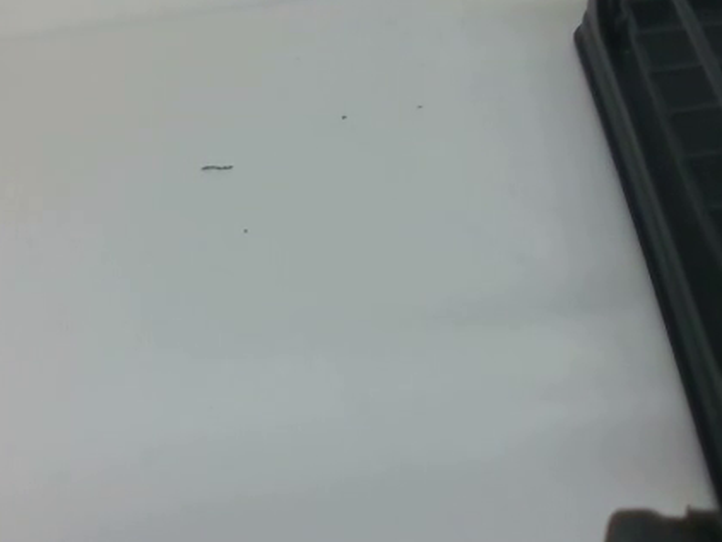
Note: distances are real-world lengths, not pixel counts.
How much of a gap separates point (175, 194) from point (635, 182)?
0.580ft

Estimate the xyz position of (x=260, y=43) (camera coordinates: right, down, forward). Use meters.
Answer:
(-0.050, -0.112, 0.519)

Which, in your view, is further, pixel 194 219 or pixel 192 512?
pixel 194 219

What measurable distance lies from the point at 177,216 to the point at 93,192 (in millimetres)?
45

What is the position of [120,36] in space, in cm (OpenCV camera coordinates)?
(-12.3, -12.0, 53.6)

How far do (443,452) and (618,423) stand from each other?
53 millimetres

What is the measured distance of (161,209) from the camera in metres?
0.41

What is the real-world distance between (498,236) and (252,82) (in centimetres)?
16.1

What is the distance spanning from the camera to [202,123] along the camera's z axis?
46.4cm

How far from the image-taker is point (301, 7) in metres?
0.55

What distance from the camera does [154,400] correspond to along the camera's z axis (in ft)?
1.10

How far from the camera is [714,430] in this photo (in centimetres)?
30.3

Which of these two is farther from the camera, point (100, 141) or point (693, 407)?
point (100, 141)

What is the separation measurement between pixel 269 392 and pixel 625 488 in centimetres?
11.2

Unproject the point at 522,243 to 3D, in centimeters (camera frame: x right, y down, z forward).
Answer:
(5.9, -1.0, 38.5)

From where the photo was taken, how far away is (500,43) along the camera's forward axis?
0.50 metres

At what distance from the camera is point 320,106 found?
0.47 m

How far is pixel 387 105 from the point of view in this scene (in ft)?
1.52

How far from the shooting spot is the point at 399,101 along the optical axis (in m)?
0.47

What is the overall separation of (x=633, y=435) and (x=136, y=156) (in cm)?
24.4
